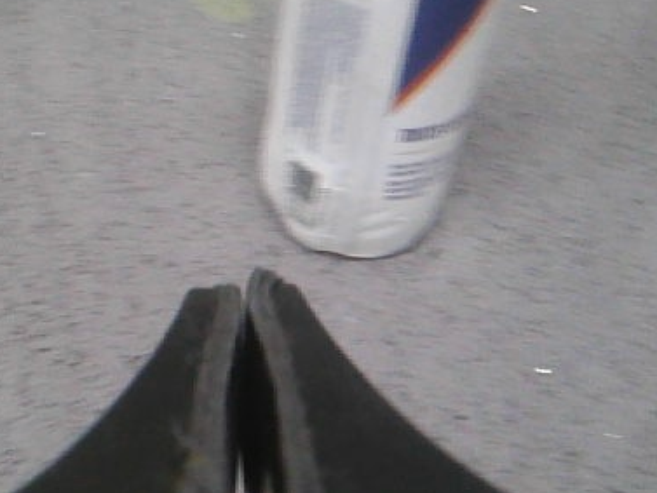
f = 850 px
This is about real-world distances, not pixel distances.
How long would a straight line from point x=405, y=424 to point x=65, y=39 be?
41.7 cm
Does the camera see point x=405, y=424 at a greater distance than point x=65, y=39?
no
Range to point x=469, y=77?
28.2 cm
Give me the range from the camera to point x=342, y=141.
29.5 cm
Relative to the camera, is point x=326, y=286 nearer than point x=546, y=469?
no
How far from point x=222, y=452 is point x=469, y=77?
21.9 cm
Estimate how far from the lens point x=222, y=452 is.
8.4 cm
